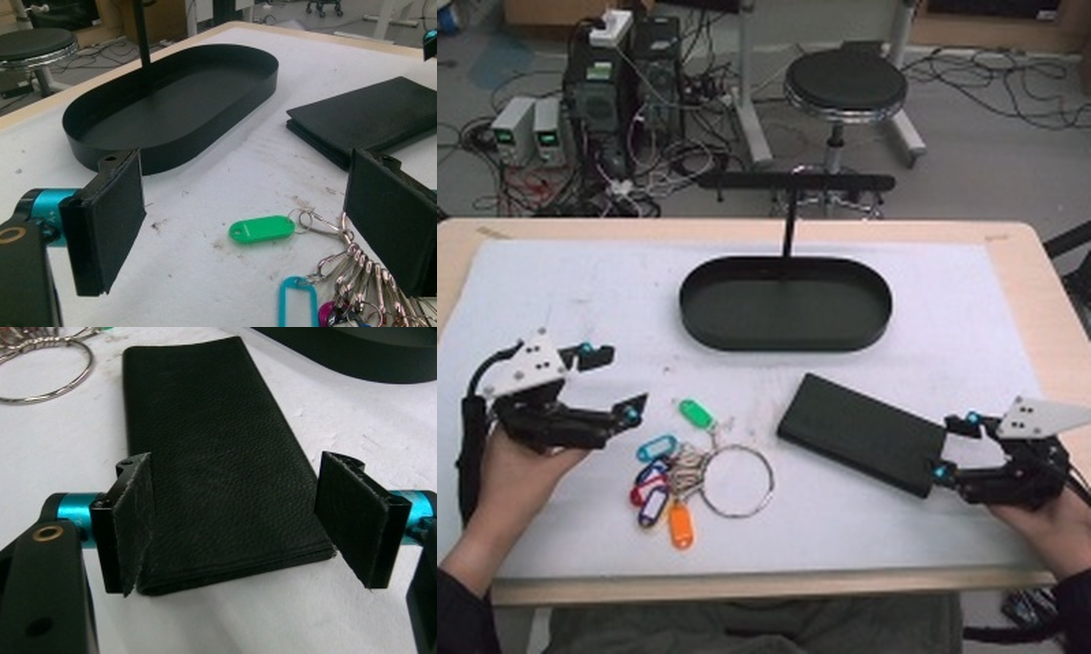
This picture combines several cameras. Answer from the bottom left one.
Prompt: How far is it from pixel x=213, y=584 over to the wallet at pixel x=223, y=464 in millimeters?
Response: 61

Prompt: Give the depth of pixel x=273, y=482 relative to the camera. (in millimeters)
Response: 150

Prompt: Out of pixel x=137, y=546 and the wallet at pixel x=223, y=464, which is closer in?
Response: pixel x=137, y=546

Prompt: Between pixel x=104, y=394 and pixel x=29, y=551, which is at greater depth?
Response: pixel x=104, y=394

